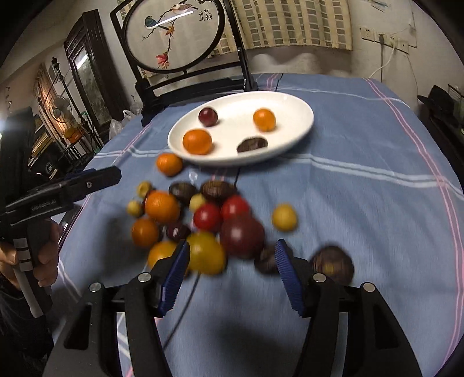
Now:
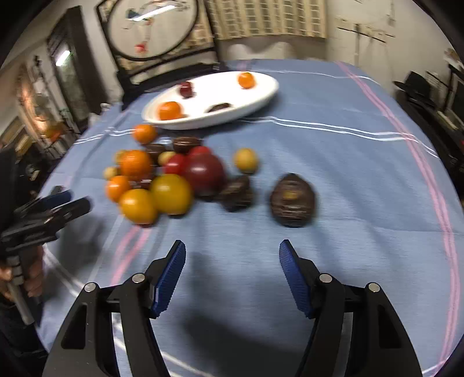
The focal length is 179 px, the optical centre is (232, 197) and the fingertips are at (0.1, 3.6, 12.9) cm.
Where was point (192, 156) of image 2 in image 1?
[227, 213]
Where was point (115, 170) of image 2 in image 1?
[139, 206]
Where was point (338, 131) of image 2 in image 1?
[375, 175]
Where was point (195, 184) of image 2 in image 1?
[231, 248]
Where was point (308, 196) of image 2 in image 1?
[346, 270]
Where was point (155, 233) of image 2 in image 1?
[185, 292]
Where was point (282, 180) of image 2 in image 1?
[322, 250]
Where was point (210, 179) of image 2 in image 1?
[248, 246]
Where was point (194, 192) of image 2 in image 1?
[228, 254]
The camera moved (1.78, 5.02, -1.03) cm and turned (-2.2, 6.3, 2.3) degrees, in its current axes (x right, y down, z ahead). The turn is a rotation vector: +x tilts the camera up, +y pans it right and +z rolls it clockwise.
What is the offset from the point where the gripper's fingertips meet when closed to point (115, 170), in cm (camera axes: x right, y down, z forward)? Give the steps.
Same point in image 1: (139, 206)
Lens distortion: too large to triangulate
Depth: about 22.2 cm
Right of the camera: about -17.4 cm
Down from the camera: about -4.0 cm
From the fingertips = (right, down, depth) - fingertips = (-17.4, -4.0, 22.2) - (0.1, 3.6, 12.9) = (-17.5, -7.6, 9.3) cm
If I closed now, would that point be between the fingertips? no
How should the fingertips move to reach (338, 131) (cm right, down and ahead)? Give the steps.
Same point in image 1: (375, 175)
Lens distortion: too large to triangulate
Depth: about 20.6 cm
Right of the camera: about 14.7 cm
Down from the camera: about -9.2 cm
From the fingertips = (right, down, depth) - fingertips = (14.7, -9.2, 20.6) - (0.1, 3.6, 12.9) = (14.6, -12.8, 7.7) cm
If I closed now, would that point be between the fingertips? no
